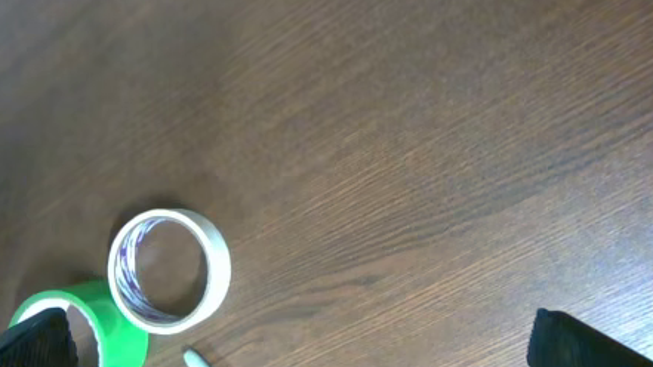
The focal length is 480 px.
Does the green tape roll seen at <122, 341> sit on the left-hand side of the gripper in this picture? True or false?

true

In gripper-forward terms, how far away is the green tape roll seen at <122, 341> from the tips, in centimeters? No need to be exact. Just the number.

19

